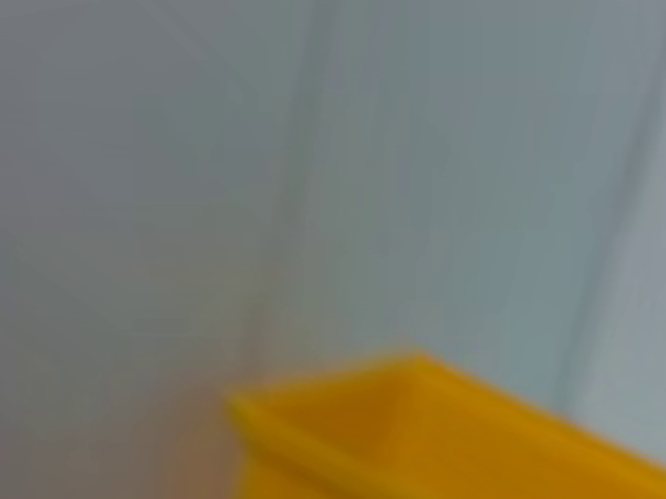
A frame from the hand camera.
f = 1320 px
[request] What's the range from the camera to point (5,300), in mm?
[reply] 439
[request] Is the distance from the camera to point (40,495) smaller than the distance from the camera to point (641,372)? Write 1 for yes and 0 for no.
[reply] 1
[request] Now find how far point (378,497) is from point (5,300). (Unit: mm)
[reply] 149
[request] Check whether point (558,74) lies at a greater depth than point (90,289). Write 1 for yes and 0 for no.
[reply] 1
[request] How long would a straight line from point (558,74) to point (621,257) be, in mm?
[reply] 207
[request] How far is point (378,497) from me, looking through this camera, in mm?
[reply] 470
